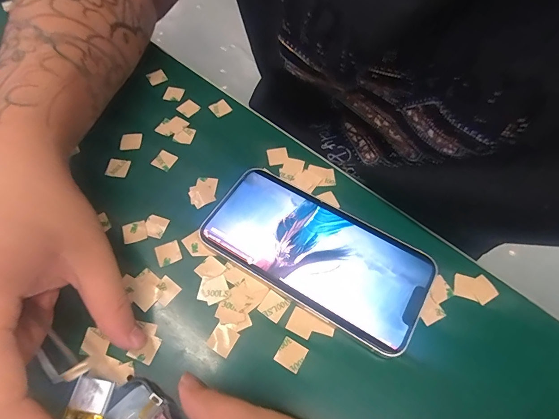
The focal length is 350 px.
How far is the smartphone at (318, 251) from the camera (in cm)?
23.1
